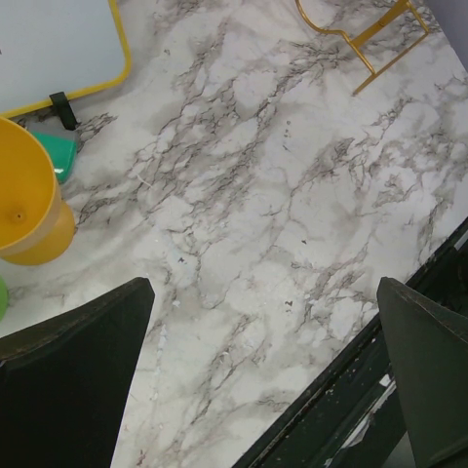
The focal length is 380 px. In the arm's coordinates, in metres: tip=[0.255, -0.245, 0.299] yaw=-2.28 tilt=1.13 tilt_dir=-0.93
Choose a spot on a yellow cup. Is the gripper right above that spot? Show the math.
Yellow cup: pixel (19, 219)
Going straight down, the gripper lands at: (164, 306)
Error right in the picture ≈ -0.129 m
Error up in the picture ≈ 0.069 m
Picture right, in the arm's axes = (cos(yaw), sin(yaw)) = (cos(-2.28), sin(-2.28)) = (-0.651, -0.759)
Picture up, in the arm's axes = (-sin(yaw), cos(yaw)) = (0.759, -0.651)
Move = error right × picture right + error up × picture up = -0.129 × (-0.651, -0.759) + 0.069 × (0.759, -0.651) = (0.136, 0.053) m
Target = tip + move = (0.255, -0.245) + (0.136, 0.053) = (0.391, -0.192) m
Distance to move = √(0.136² + 0.053²) = 0.146 m
Lined up (within 0.02 m)? 0.146 ≥ 0.02, so no
